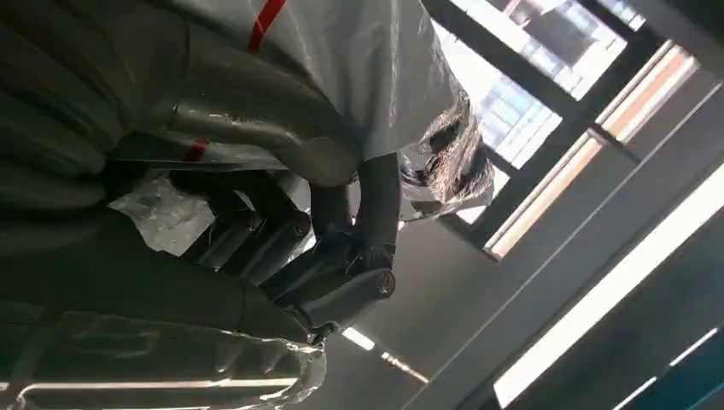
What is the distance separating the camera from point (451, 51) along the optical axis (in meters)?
2.30

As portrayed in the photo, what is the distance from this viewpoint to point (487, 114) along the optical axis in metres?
2.30

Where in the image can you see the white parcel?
(376, 68)
